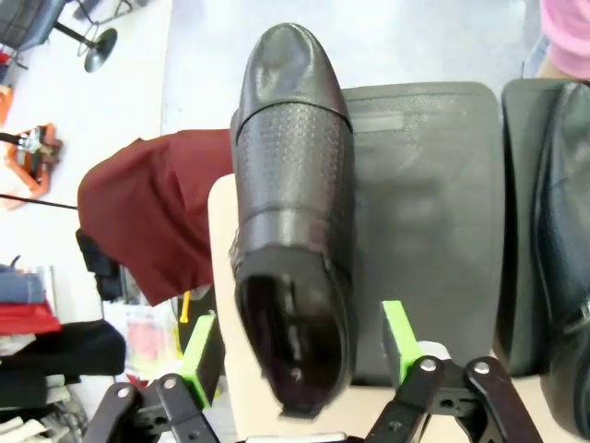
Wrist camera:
larger camera distance the point at (72, 221) or the point at (153, 285) - the point at (72, 221)
the point at (28, 214) z distance from camera - 219 centimetres
the point at (184, 316)-to-point at (71, 22) depth gap - 116 centimetres
the point at (381, 396) or the point at (168, 149) in front - the point at (381, 396)
